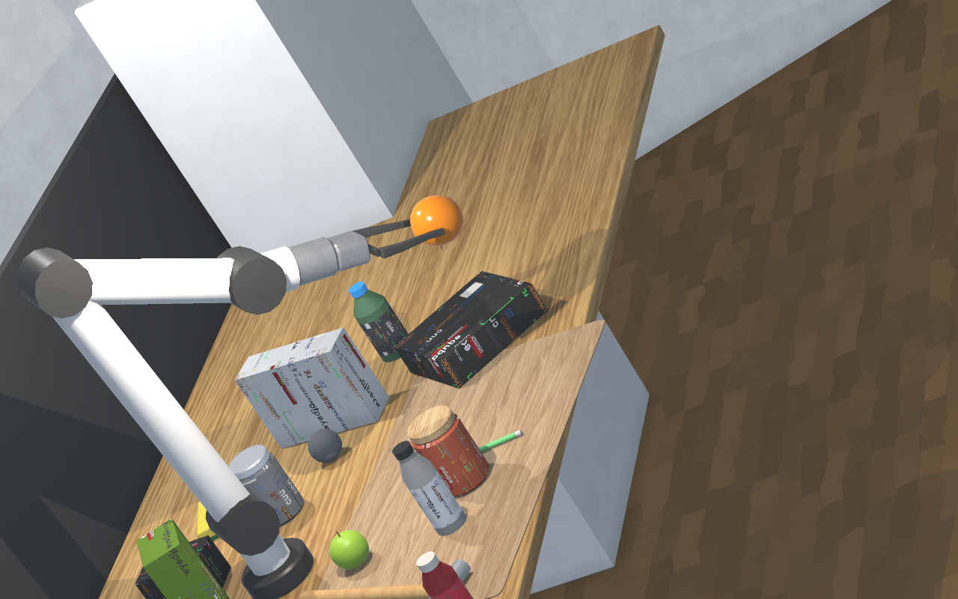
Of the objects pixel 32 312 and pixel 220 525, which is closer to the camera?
pixel 220 525

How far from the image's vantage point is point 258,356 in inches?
177.77

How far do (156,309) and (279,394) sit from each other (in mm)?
540

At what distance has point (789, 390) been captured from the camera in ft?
18.780

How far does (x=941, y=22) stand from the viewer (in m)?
6.814

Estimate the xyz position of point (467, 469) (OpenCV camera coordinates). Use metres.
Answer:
(-0.018, 0.258, 4.065)

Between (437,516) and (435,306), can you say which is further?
(435,306)

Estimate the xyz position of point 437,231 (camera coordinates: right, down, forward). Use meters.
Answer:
(-0.064, -0.105, 4.114)

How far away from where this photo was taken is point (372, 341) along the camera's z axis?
459.6 centimetres

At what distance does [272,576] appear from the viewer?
162.13 inches

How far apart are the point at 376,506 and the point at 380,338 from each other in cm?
46.1

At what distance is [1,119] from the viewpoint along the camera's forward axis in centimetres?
668.3

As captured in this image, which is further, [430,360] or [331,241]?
[430,360]

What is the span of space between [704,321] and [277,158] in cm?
143.8

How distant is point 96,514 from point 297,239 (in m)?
0.877

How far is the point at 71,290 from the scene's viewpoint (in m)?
3.880

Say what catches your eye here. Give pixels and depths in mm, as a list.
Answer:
- bottle [377,321]: 4568 mm

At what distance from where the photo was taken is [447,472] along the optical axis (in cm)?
406.2
